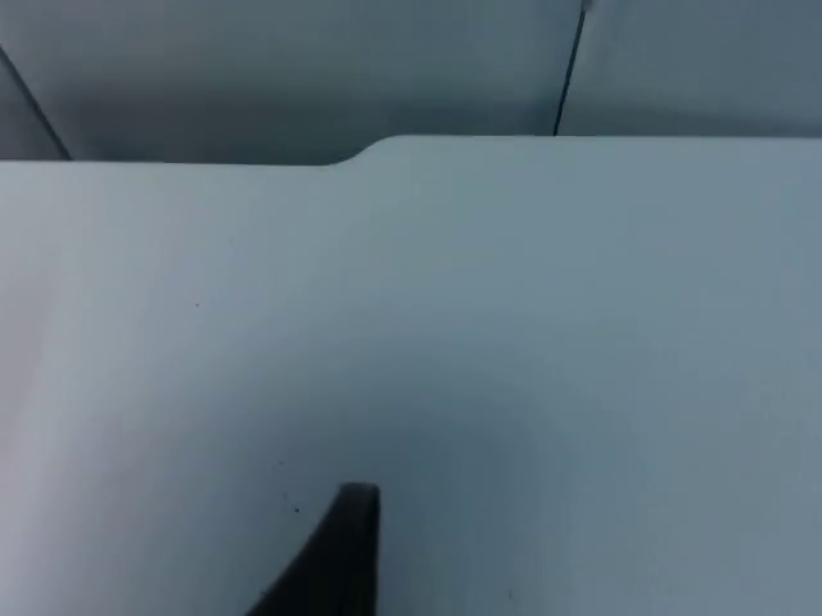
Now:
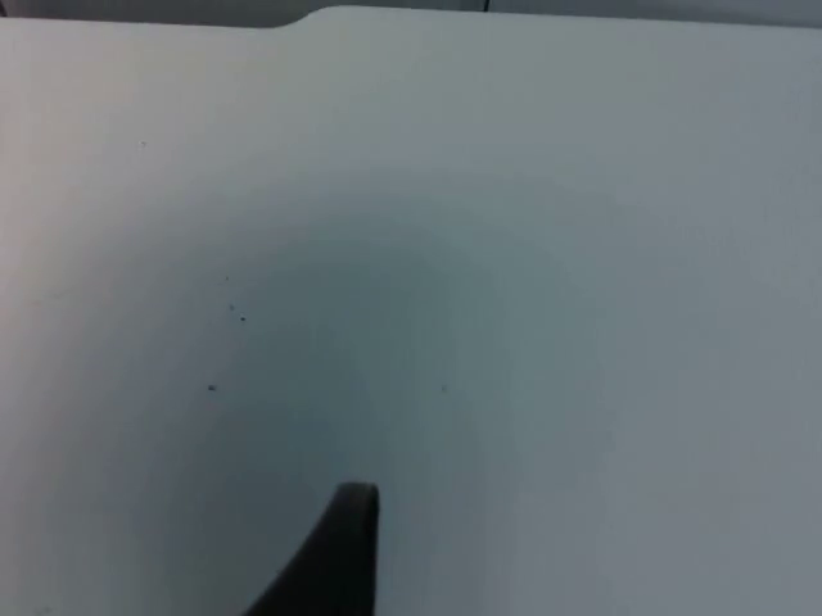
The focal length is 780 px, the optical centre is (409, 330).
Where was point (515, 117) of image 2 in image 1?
[590, 262]
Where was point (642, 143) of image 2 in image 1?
[732, 290]
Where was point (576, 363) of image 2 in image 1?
[660, 563]
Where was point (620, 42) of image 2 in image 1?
[706, 168]
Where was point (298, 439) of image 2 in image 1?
out of view
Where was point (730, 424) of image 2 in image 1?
out of view
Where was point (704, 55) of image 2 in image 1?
[801, 180]
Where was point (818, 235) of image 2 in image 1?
out of view
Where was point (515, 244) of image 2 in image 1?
[591, 415]
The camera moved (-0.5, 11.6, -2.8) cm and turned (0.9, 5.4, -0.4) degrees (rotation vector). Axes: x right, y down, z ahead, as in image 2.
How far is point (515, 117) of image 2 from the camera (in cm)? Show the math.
Same point in image 1: (590, 262)
Lens distortion: small
Corrected for the turn = (590, 262) rotated by (-0.9, -5.4, 0.4) degrees = (514, 276)
Disparity in y = 276 - 117 = 159 px
Pixels from centre = 276 - 330 = -54 px
Depth = (focal length · move down - pixels from centre · move ahead) / disparity = (780 · 11.6 - (-54) · (-2.8)) / 159 = (9048 - 151.2) / 159 = 8896.8 / 159 = 56.0 cm
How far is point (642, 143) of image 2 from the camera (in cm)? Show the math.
Same point in image 1: (732, 290)
Lens distortion: small
Corrected for the turn = (732, 290) rotated by (-0.9, -5.4, 0.4) degrees = (649, 305)
Disparity in y = 305 - 143 = 162 px
Pixels from centre = 305 - 330 = -25 px
Depth = (focal length · move down - pixels from centre · move ahead) / disparity = (780 · 11.6 - (-25) · (-2.8)) / 162 = (9048 - 70) / 162 = 8978 / 162 = 55.4 cm
